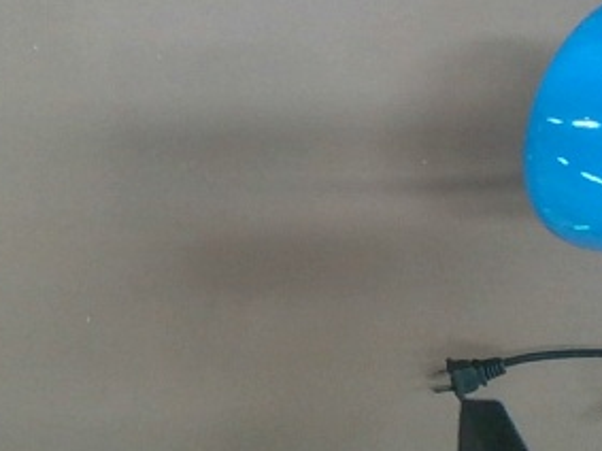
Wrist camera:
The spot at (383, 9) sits 527 mm from the camera.
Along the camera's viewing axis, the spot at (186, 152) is 551 mm out.
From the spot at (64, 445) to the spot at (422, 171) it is 324 mm.
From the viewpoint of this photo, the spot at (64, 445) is 614 mm away.
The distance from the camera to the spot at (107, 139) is 547 mm.
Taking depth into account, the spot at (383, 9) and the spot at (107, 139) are 203 mm apart.
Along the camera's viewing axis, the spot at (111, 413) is 607 mm out.
